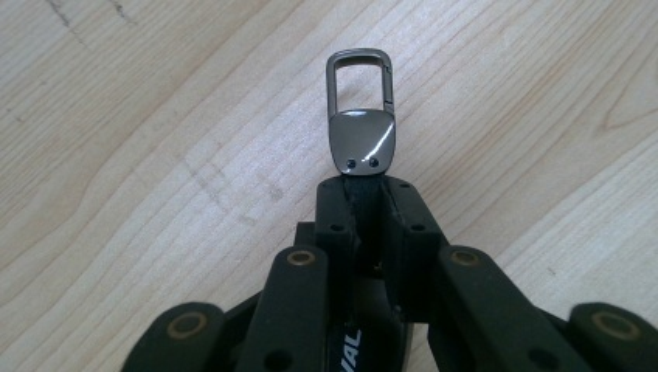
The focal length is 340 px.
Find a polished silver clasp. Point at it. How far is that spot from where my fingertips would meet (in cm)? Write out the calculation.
Where the fingertips would meet: pixel (357, 208), depth ≈ 11.4 cm
Polished silver clasp: pixel (362, 127), depth ≈ 9.3 cm
Ahead = object depth - fingertip depth = 9.3 - 11.4 = -2.1 cm
Right of the fingertips ≈ 0.0 cm
Down from the fingertips ≈ -2.4 cm
Distance = √(ahead² + right² + down²) = √((-2.1)² + 0.0² + (-2.4)²) = 3.2 cm
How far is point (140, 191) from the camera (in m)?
0.140
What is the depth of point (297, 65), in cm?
13.7
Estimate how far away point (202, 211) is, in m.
0.139
